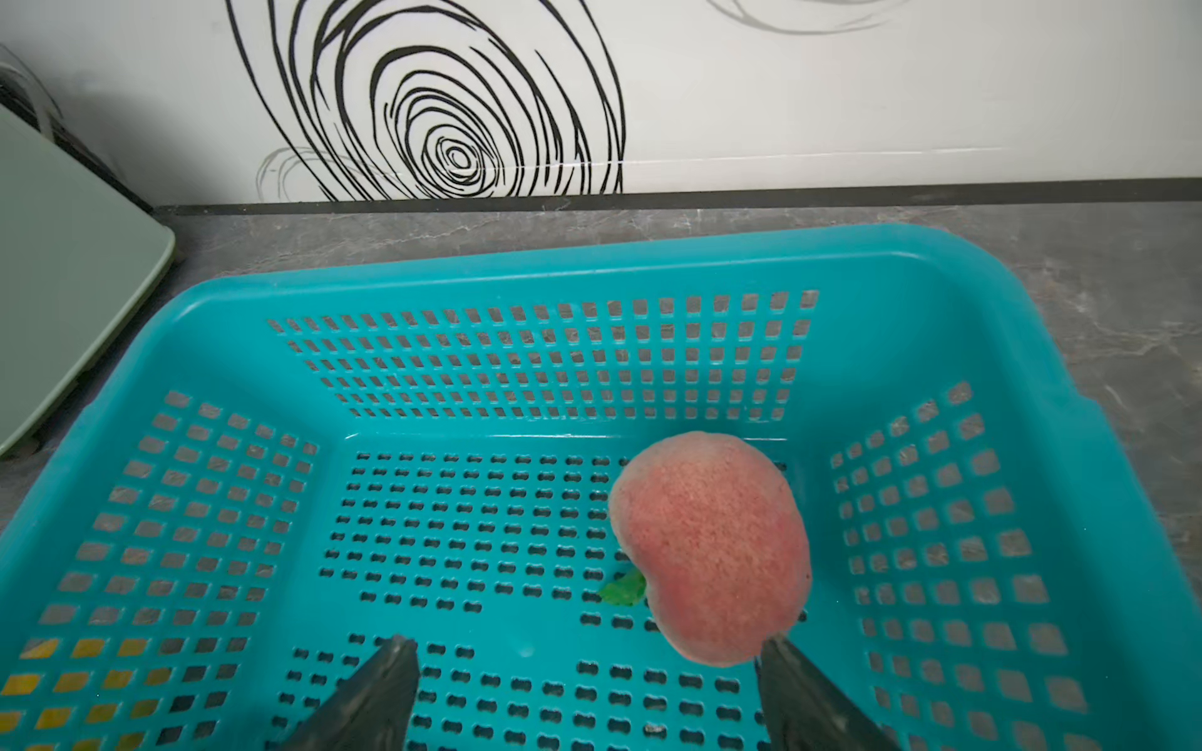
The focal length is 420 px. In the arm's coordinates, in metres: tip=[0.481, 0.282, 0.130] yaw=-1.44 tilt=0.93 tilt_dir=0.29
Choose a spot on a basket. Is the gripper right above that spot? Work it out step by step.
Basket: at (454, 520)
Going straight down, the gripper lands at: (642, 603)
Gap right in the image ≈ -0.102 m
Gap up in the image ≈ 0.038 m
Image right, in the arm's axes = (cos(yaw), sin(yaw)) = (cos(-1.44), sin(-1.44)) = (0.130, -0.991)
Image up, in the arm's axes = (-sin(yaw), cos(yaw)) = (0.991, 0.130)
Move = gap right · image right + gap up · image up = -0.102 · (0.130, -0.991) + 0.038 · (0.991, 0.130) = (0.024, 0.106) m
Target = tip + move = (0.481, 0.282) + (0.024, 0.106) = (0.505, 0.388) m
Distance to move = √(0.024² + 0.106²) = 0.109 m
Lined up (within 0.02 m)? 0.109 ≥ 0.02, so no
